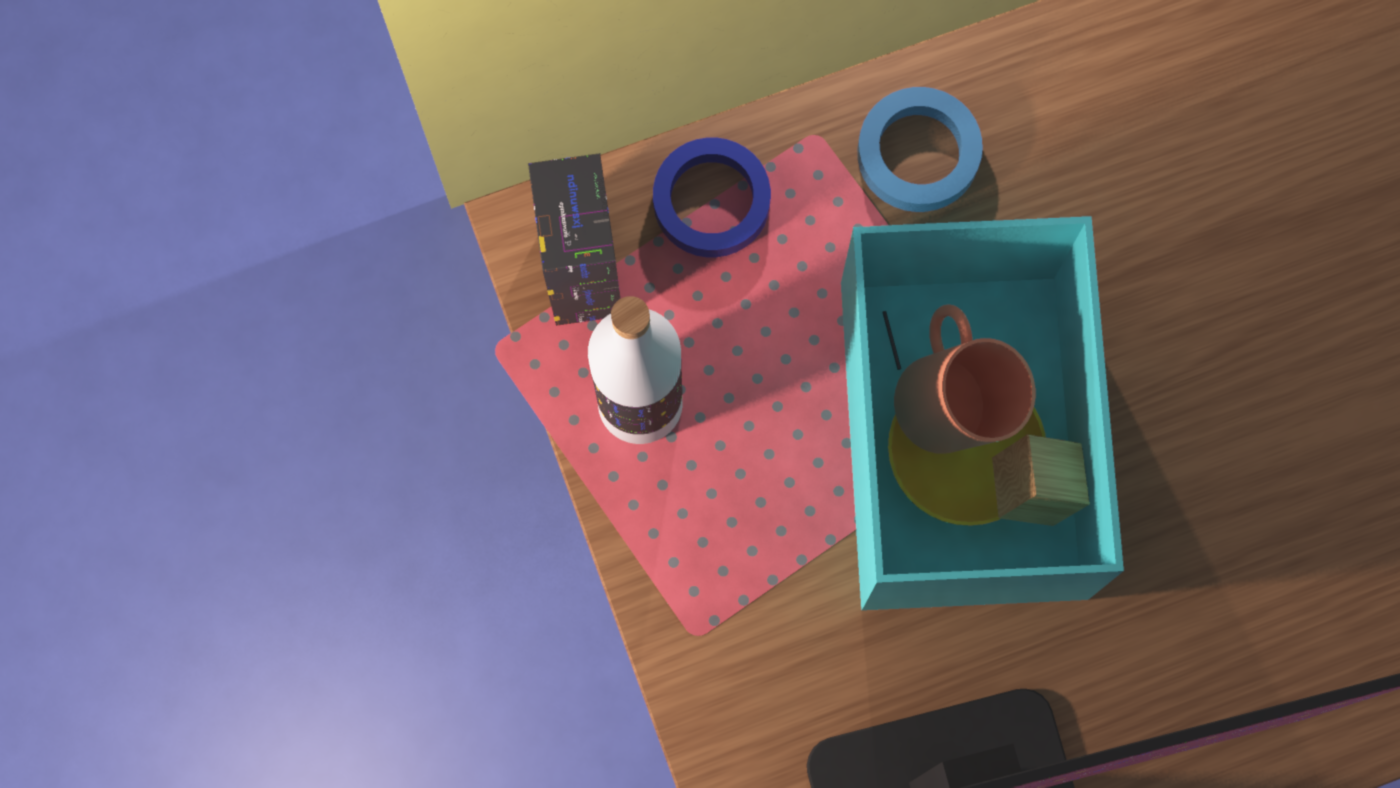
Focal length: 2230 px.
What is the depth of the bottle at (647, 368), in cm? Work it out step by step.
Physical size ≈ 7.3 cm
Edges: (591, 372), (681, 367)
Size in the image = √((681 - 591)² + (372 - 367)²) = 90 px
Depth = focal length · physical size / size in the image = 2230 · 7.3 / 90 = 180.9 cm
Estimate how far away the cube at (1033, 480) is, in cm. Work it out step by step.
Physical size ≈ 7.7 cm
Edges: (995, 485), (1085, 475)
Size in the image = √((1085 - 995)² + (485 - 475)²) = 91 px
Depth = focal length · physical size / size in the image = 2230 · 7.7 / 91 = 188.7 cm
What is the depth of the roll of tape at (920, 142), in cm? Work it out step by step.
Physical size ≈ 11.8 cm
Edges: (899, 208), (938, 90)
Size in the image = √((938 - 899)² + (208 - 90)²) = 124 px
Depth = focal length · physical size / size in the image = 2230 · 11.8 / 124 = 212.2 cm
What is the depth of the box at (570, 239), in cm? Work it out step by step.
Physical size ≈ 6.0 cm
Edges: (539, 244), (611, 234)
Size in the image = √((611 - 539)² + (244 - 234)²) = 73 px
Depth = focal length · physical size / size in the image = 2230 · 6.0 / 73 = 183.3 cm
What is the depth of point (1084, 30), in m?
2.087
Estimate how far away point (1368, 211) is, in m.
2.047
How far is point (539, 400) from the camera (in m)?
2.005
